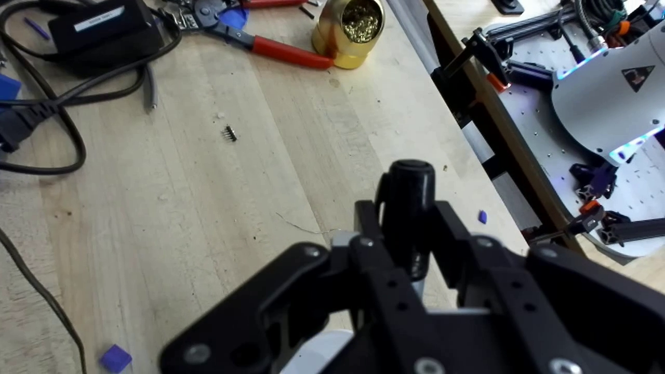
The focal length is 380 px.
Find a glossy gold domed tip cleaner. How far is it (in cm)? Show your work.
Location: (351, 19)
Edge pixels: (319, 17), (376, 40)
Size in pixels = √((376 − 319)² + (40 − 17)²) = 61 px
Real size ≈ 6.5 cm
Distance = focal length × real size ÷ size in pixels = 380 × 6.5 ÷ 61 = 40.5 cm
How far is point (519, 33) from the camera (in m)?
0.680
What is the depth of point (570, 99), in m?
0.594
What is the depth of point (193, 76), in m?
0.347
